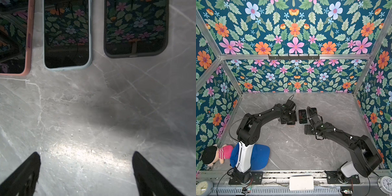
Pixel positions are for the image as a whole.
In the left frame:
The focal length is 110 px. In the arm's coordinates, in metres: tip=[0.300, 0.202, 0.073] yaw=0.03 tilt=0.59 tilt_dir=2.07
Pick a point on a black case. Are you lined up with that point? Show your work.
Black case: at (134, 56)
Where the gripper would land: (95, 135)
Offset right in the picture ≈ 0.051 m
Offset up in the picture ≈ 0.098 m
Picture right, in the arm's axes = (cos(yaw), sin(yaw)) = (cos(0.03), sin(0.03)) = (1.000, 0.030)
Picture up, in the arm's axes = (-sin(yaw), cos(yaw)) = (-0.030, 1.000)
Move = offset right × picture right + offset up × picture up = 0.051 × (1.000, 0.030) + 0.098 × (-0.030, 1.000) = (0.048, 0.100) m
Goal = tip + move = (0.300, 0.202) + (0.048, 0.100) = (0.348, 0.302) m
Length of the move = √(0.048² + 0.100²) = 0.111 m
Lined up (within 0.02 m)? 0.111 ≥ 0.02, so no
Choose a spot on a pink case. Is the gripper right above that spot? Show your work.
Pink case: at (28, 57)
Where the gripper would land: (95, 135)
Offset right in the picture ≈ -0.108 m
Offset up in the picture ≈ 0.112 m
Picture right, in the arm's axes = (cos(yaw), sin(yaw)) = (cos(0.03), sin(0.03)) = (1.000, 0.030)
Picture up, in the arm's axes = (-sin(yaw), cos(yaw)) = (-0.030, 1.000)
Move = offset right × picture right + offset up × picture up = -0.108 × (1.000, 0.030) + 0.112 × (-0.030, 1.000) = (-0.111, 0.109) m
Goal = tip + move = (0.300, 0.202) + (-0.111, 0.109) = (0.189, 0.311) m
Length of the move = √((-0.111)² + 0.109²) = 0.156 m
Lined up (within 0.02 m)? 0.156 ≥ 0.02, so no
